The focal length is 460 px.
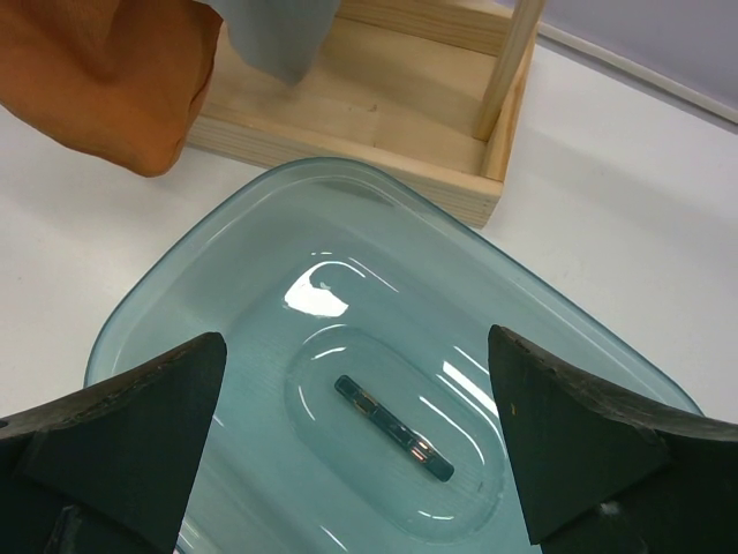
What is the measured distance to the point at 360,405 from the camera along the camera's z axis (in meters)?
0.331

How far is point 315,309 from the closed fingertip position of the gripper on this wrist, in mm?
226

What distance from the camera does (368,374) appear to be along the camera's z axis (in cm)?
35.2

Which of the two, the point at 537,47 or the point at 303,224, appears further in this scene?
the point at 537,47

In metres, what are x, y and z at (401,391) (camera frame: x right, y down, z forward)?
(0.023, 0.085, 0.347)

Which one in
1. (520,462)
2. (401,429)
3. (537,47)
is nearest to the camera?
(520,462)

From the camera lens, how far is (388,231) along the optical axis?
1.269 feet

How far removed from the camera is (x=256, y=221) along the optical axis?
32.3cm

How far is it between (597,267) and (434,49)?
0.291 metres

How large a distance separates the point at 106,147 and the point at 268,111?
20.4 cm

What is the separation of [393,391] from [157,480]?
257 mm

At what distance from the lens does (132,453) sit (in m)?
0.092

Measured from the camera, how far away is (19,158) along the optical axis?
41.8 cm

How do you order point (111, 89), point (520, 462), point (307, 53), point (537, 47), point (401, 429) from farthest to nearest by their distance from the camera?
point (537, 47)
point (307, 53)
point (401, 429)
point (111, 89)
point (520, 462)

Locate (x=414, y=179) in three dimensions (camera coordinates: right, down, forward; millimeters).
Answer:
(36, -84, 380)

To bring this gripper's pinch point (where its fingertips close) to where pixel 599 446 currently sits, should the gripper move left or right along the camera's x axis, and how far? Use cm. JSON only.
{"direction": "right", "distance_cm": 4.3}

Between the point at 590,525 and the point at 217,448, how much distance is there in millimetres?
298

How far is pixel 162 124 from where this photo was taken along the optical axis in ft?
0.995

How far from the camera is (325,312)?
1.216ft

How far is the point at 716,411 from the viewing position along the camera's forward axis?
1.178 feet

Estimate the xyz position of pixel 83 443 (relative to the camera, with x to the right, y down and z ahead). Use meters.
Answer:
(-0.049, 0.028, 0.077)

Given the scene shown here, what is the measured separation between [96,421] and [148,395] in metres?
0.018

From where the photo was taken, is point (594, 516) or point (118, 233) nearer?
point (594, 516)

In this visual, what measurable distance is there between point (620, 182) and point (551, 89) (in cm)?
13.0

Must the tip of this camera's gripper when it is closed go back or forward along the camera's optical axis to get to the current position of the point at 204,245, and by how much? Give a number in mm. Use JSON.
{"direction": "forward", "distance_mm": 155}

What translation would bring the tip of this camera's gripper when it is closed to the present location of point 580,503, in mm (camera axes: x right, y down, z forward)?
(44, 22, -66)
